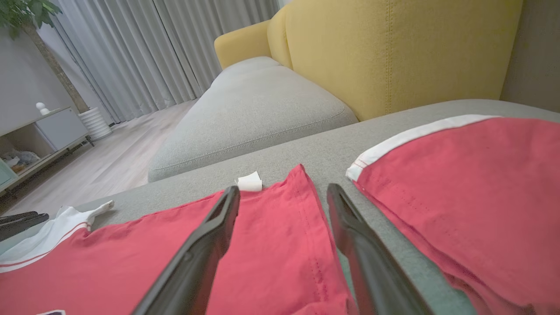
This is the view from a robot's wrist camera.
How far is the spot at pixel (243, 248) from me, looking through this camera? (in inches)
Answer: 7.1 inches
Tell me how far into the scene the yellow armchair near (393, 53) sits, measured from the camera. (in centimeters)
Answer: 41.0 centimeters
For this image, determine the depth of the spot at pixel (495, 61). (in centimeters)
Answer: 41.6 centimeters
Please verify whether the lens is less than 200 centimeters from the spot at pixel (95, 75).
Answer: No
